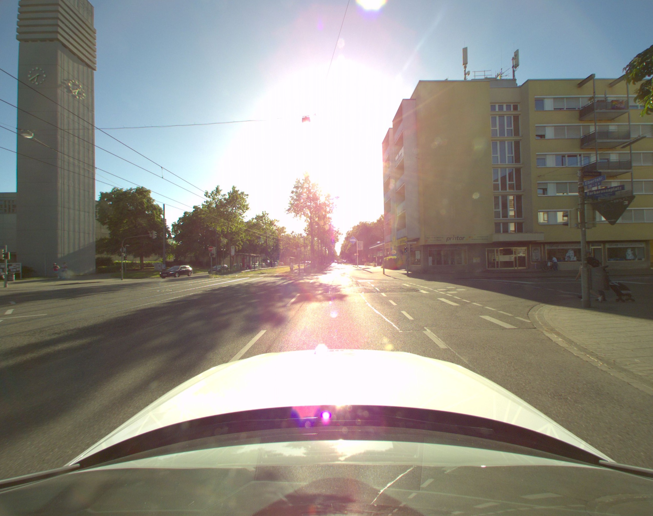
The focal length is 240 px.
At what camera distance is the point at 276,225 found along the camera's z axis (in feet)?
196

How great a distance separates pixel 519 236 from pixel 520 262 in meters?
4.93

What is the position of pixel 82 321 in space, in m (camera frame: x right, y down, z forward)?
(-6.48, 1.65, 6.36)

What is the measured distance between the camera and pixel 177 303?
8.53 meters

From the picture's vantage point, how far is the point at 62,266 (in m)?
28.5

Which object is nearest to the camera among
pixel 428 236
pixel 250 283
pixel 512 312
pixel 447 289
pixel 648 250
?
pixel 512 312

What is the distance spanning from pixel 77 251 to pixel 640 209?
6871 centimetres

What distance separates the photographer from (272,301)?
8.81 metres

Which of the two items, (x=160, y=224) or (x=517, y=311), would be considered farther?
(x=160, y=224)

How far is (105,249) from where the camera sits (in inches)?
1805

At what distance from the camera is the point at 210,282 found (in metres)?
17.6

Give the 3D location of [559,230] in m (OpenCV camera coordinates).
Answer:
(24.11, -2.72, 25.74)

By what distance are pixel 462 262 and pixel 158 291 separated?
91.0 ft

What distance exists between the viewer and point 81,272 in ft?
112

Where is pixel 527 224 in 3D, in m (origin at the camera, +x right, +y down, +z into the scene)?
(21.26, -3.43, 26.38)

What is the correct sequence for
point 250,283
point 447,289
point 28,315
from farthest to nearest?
1. point 250,283
2. point 447,289
3. point 28,315

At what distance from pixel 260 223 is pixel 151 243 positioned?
22.7 metres

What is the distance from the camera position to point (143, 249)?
156 feet

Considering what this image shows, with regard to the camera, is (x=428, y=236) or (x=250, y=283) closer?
(x=250, y=283)

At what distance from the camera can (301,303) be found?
27.6 feet

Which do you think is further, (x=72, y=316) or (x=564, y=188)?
(x=564, y=188)

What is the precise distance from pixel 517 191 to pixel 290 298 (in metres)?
29.2

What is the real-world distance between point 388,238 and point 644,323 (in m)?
29.5
